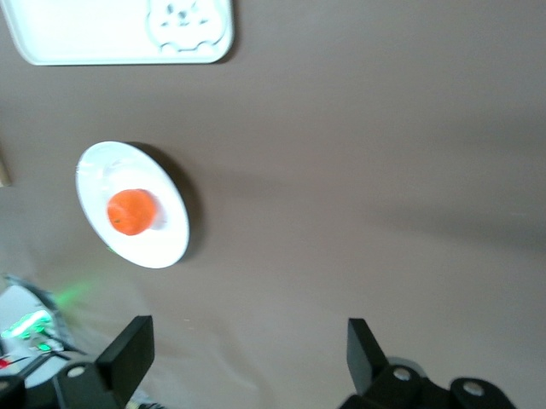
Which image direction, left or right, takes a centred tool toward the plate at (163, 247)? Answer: left
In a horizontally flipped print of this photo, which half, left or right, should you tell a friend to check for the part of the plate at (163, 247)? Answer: right
